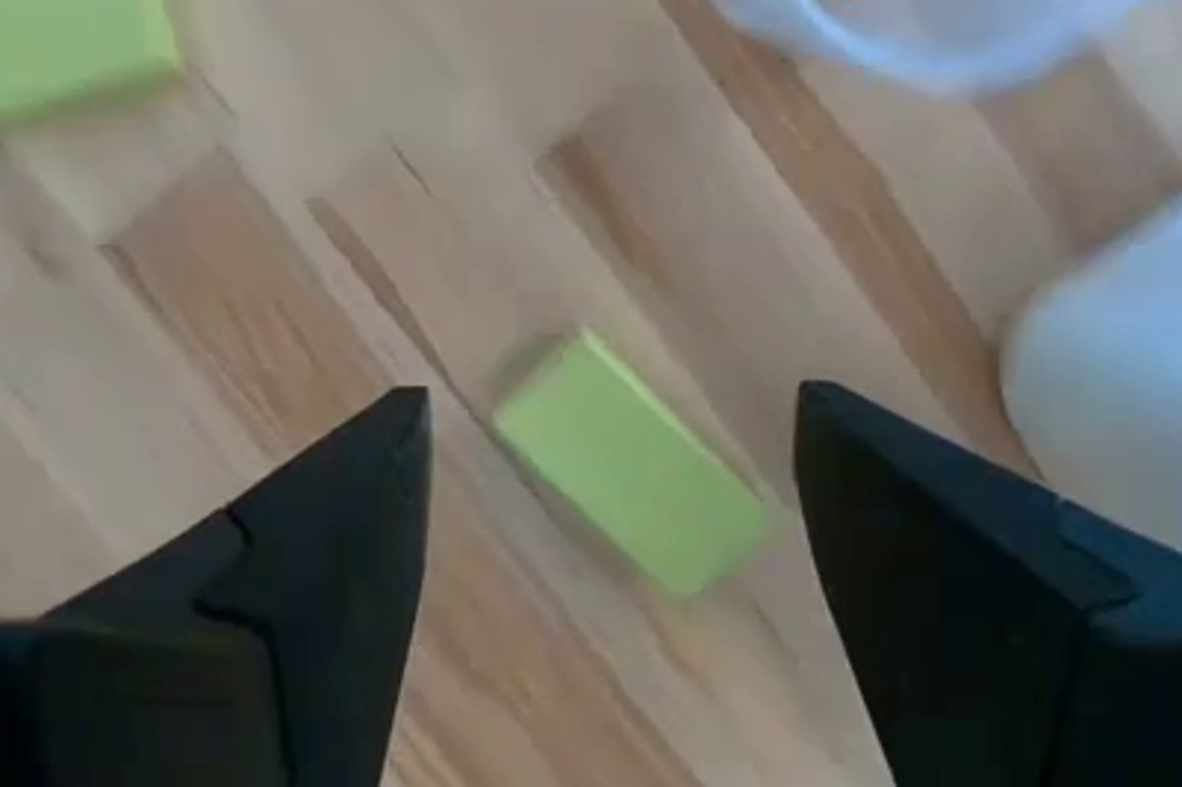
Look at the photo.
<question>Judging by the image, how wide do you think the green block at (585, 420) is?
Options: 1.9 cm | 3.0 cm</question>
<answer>3.0 cm</answer>
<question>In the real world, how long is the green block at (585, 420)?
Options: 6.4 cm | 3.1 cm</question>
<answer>6.4 cm</answer>
